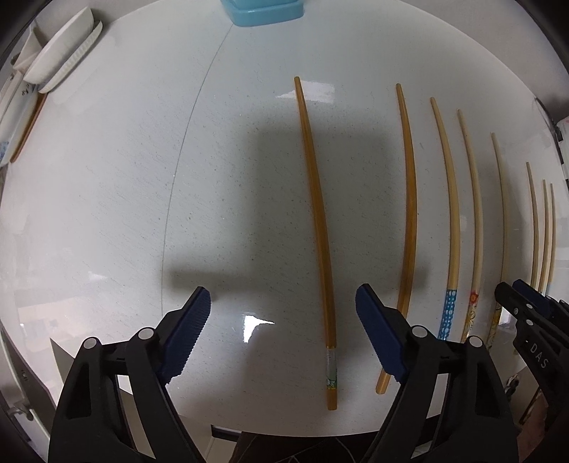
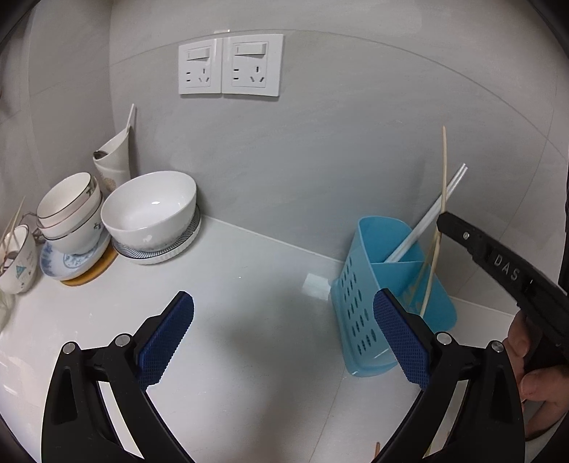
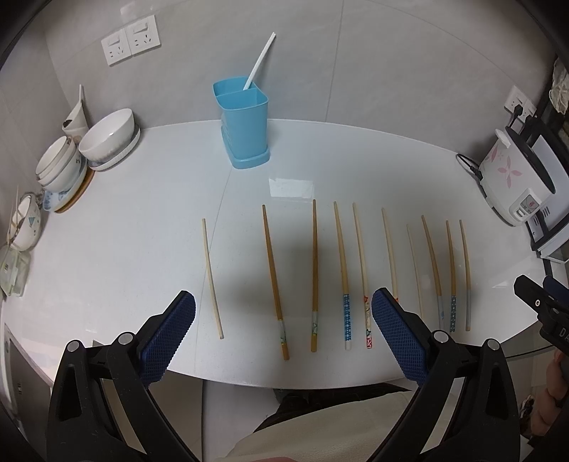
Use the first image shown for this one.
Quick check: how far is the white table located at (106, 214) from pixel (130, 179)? 34 millimetres
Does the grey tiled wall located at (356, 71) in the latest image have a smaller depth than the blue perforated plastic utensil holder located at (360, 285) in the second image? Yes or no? No
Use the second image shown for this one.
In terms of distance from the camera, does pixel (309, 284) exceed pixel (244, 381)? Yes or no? Yes
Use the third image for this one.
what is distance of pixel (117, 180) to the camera 397 millimetres
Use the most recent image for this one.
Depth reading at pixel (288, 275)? 302 millimetres
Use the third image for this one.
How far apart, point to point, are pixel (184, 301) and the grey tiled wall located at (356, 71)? 503 millimetres
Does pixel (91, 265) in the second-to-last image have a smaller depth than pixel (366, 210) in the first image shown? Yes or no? No
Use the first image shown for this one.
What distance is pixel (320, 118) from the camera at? 129 millimetres
